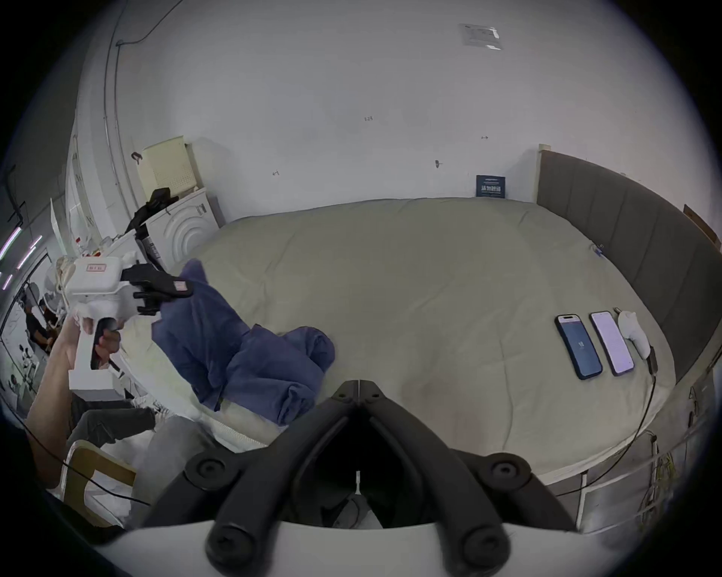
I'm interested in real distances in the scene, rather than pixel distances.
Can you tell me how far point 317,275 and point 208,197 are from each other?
1.569 m

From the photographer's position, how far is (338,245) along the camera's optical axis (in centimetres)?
71.1

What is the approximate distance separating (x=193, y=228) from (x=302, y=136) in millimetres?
955

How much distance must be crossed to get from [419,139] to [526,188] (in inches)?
27.02

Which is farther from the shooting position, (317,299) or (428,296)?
(317,299)

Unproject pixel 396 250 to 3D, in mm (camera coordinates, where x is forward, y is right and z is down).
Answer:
(619, 103, -113)

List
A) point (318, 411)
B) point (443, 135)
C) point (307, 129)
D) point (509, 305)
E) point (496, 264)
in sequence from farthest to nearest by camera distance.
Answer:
1. point (307, 129)
2. point (443, 135)
3. point (496, 264)
4. point (509, 305)
5. point (318, 411)

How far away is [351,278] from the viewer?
1.776 ft

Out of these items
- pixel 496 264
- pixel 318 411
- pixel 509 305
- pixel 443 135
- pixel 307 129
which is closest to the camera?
pixel 318 411

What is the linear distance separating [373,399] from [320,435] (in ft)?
0.103

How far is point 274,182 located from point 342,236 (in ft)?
2.804

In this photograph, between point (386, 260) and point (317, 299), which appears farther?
point (386, 260)

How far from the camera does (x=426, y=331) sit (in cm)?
37.8

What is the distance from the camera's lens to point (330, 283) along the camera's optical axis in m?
0.539

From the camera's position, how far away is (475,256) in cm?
53.8

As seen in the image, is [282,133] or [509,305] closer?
[509,305]

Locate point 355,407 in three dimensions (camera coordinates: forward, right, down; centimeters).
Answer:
(8.3, -0.3, 5.1)

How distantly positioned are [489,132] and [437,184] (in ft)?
1.429

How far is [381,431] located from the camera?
0.068 m

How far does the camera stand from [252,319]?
46.7 centimetres

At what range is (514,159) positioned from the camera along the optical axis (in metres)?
0.830

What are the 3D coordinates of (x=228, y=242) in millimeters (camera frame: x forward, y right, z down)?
(975, -699, -248)

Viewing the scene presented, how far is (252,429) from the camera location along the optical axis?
27.5 centimetres
